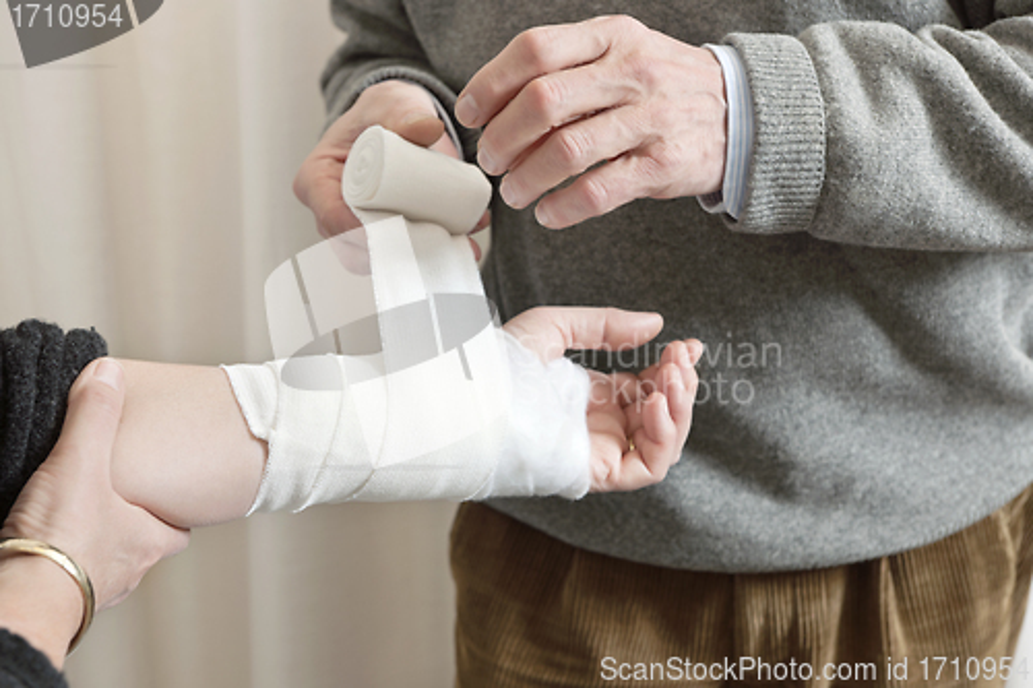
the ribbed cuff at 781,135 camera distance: 50.1 cm
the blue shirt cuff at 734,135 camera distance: 50.9 cm
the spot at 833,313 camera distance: 61.4 cm
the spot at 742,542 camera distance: 63.9 cm
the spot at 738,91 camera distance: 51.0 cm
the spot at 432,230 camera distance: 59.5 cm
